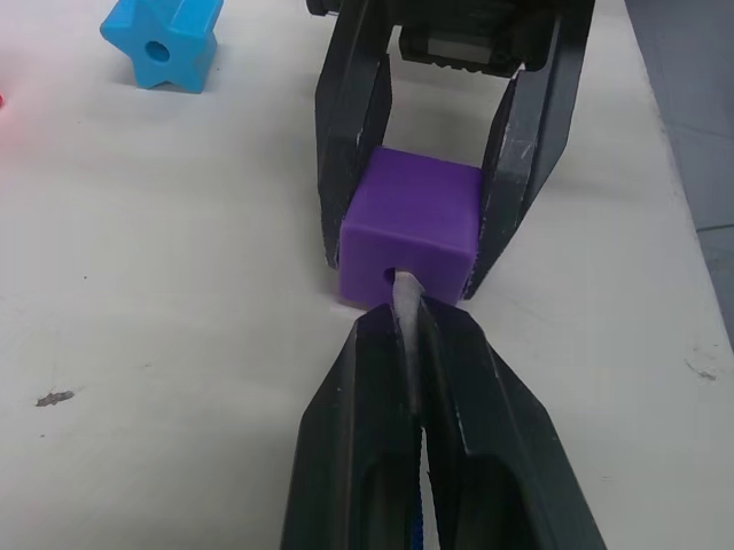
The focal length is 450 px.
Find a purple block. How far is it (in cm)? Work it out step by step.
Pixel: (412, 226)
Edge pixels: (343, 220), (476, 249)
Size in the image = √((476 − 343)² + (249 − 220)²) = 136 px
Physical size ≈ 2.9 cm
Depth = focal length × physical size ÷ size in the image = 450 × 2.9 ÷ 136 = 9.6 cm
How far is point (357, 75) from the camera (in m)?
0.106
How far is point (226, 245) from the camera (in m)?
0.123
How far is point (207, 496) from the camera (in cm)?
9.0
